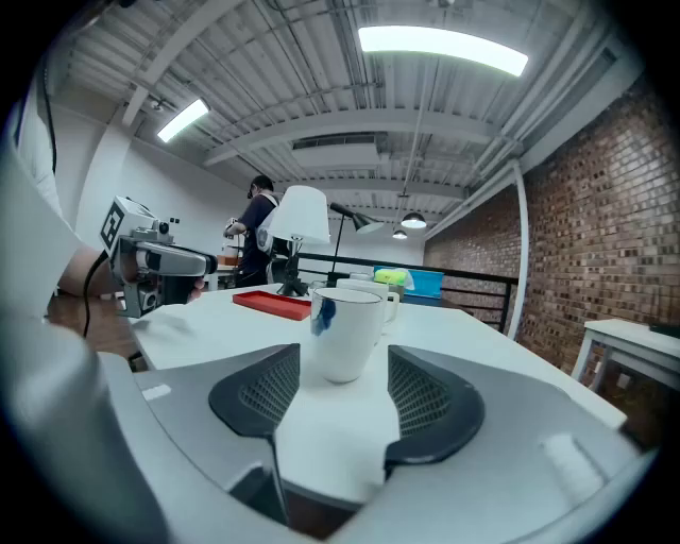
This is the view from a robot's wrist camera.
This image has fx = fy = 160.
Input: What is the range offset of pixel column 474, row 189 behind pixel column 313, row 395 in meters?
Output: 2.49 m
Input: Tell me whether pixel column 281, row 165 is closer to the camera than pixel column 404, row 134. True or false?
Output: false
Input: Say whether pixel column 215, row 249 sits closer to the lens than pixel column 429, row 236 does. True or false?
Output: true
Input: Please report the distance between the lens and pixel column 356, row 219. [meters]
Output: 0.85 m
Input: Judging from the image, how far is pixel column 215, row 249 from pixel column 313, row 395 in meters?
Output: 4.58 m
Input: Determine the distance from pixel column 281, row 165 to pixel column 474, row 189. [meters]
Output: 4.29 m
